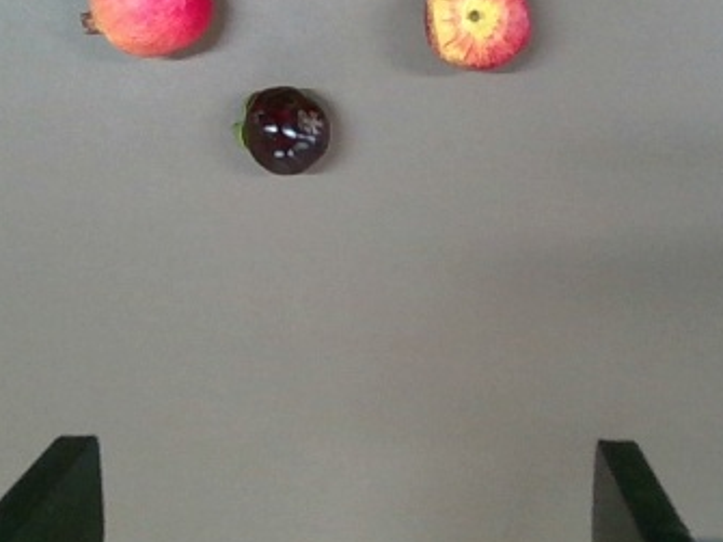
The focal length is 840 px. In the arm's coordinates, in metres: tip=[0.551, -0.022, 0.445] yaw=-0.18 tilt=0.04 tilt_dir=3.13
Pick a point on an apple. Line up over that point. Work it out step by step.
Apple: at (475, 5)
Spot straight below the gripper: (413, 192)
Offset right in the image ≈ 0.044 m
Offset up in the image ≈ 0.129 m
Image right, in the arm's axes = (cos(yaw), sin(yaw)) = (cos(-0.18), sin(-0.18)) = (0.984, -0.179)
Image up, in the arm's axes = (-sin(yaw), cos(yaw)) = (0.179, 0.984)
Move = offset right · image right + offset up · image up = 0.044 · (0.984, -0.179) + 0.129 · (0.179, 0.984) = (0.066, 0.119) m
Target = tip + move = (0.551, -0.022) + (0.066, 0.119) = (0.617, 0.097) m
Length of the move = √(0.066² + 0.119²) = 0.136 m
Lined up before moving (within 0.02 m)? 0.136 ≥ 0.02, so no
